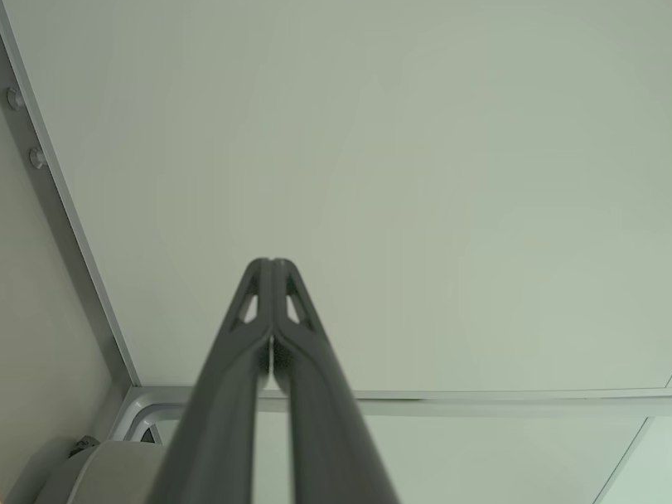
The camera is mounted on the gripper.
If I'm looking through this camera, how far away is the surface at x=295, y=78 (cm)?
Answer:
52.0 centimeters from the camera.
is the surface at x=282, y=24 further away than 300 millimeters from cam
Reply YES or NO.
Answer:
YES
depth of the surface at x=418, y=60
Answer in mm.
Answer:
Looks like 520 millimeters.
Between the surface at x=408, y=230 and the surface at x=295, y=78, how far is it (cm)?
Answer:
The distance is about 28.4 centimeters.
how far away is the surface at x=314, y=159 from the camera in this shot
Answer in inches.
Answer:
23.0 inches, roughly.
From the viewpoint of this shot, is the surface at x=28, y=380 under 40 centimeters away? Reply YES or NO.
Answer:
NO
